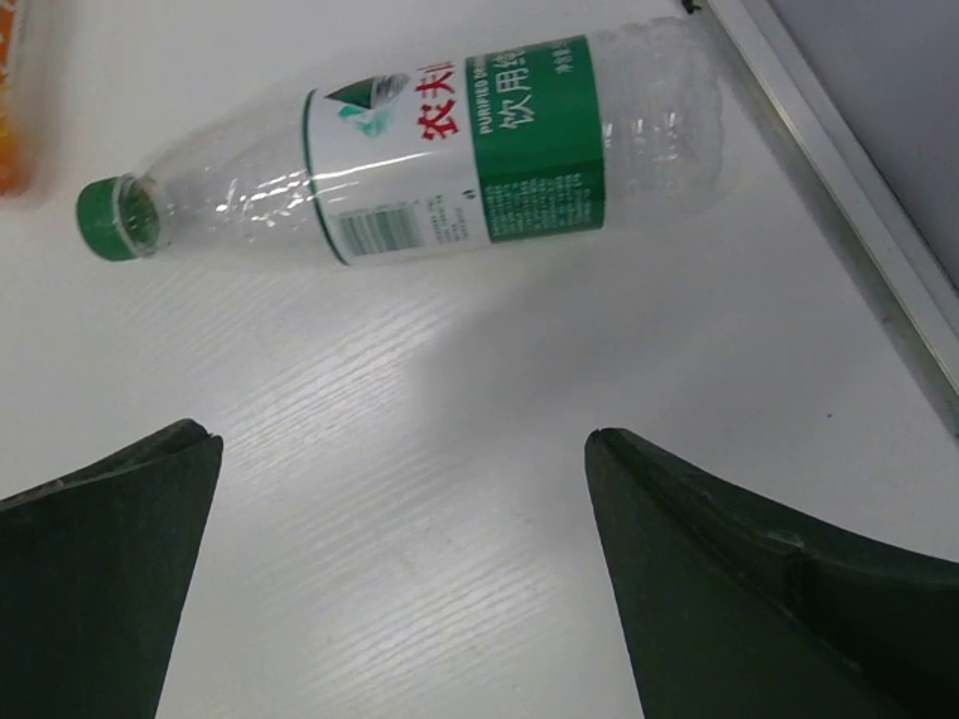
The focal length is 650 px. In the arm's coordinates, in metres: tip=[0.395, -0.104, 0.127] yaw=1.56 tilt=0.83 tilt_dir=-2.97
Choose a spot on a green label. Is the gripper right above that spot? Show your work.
Green label: at (532, 83)
Going straight down, the gripper lands at: (459, 385)
Offset right in the image ~ 0.028 m
Offset up in the image ~ 0.097 m
Image right, in the arm's axes = (cos(yaw), sin(yaw)) = (cos(1.56), sin(1.56)) = (0.011, 1.000)
Image up, in the arm's axes = (-sin(yaw), cos(yaw)) = (-1.000, 0.011)
Move = offset right * image right + offset up * image up = 0.028 * (0.011, 1.000) + 0.097 * (-1.000, 0.011) = (-0.097, 0.029) m
Goal = tip + move = (0.395, -0.104) + (-0.097, 0.029) = (0.298, -0.075) m
Length of the move = sqrt((-0.097)**2 + 0.029**2) = 0.101 m
Lined up (within 0.02 m)? 0.101 >= 0.02, so no
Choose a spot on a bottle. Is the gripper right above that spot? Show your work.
Bottle: at (553, 138)
Going straight down, the gripper lands at: (459, 385)
Offset right in the image ~ 0.034 m
Offset up in the image ~ 0.080 m
Image right, in the arm's axes = (cos(yaw), sin(yaw)) = (cos(1.56), sin(1.56)) = (0.011, 1.000)
Image up, in the arm's axes = (-sin(yaw), cos(yaw)) = (-1.000, 0.011)
Move = offset right * image right + offset up * image up = 0.034 * (0.011, 1.000) + 0.080 * (-1.000, 0.011) = (-0.080, 0.035) m
Goal = tip + move = (0.395, -0.104) + (-0.080, 0.035) = (0.315, -0.069) m
Length of the move = sqrt((-0.080)**2 + 0.035**2) = 0.087 m
Lined up (within 0.02 m)? 0.087 >= 0.02, so no
